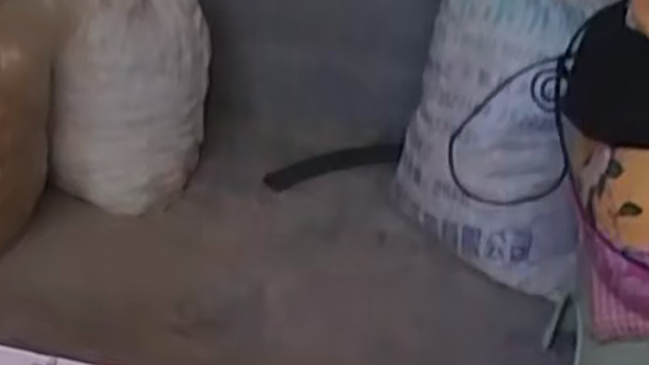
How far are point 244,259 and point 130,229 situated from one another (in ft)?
0.580

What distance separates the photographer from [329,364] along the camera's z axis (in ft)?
4.232

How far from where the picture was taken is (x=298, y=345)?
1.288 meters

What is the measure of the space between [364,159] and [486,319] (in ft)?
1.528

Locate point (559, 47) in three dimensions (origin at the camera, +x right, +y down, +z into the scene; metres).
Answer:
(0.323, -0.186, 1.326)

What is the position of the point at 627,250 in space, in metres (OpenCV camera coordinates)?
(0.303, 0.068, 0.958)

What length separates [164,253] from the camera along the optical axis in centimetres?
144.7

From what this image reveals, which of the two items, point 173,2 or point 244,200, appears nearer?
point 173,2

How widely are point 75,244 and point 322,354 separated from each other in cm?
40.4

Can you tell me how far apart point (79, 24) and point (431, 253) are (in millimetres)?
618

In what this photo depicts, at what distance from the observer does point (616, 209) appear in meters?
0.954

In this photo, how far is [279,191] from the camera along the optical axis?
1537 millimetres

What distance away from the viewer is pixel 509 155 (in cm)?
140.5

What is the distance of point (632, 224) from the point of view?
0.946 metres

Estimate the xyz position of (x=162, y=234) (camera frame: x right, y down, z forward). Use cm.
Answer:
(-24.3, 7.8, 144.1)

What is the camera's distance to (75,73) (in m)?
1.260

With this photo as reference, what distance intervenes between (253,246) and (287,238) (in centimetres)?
5.2

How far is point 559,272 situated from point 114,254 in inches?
26.46

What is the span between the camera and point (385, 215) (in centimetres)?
154.2
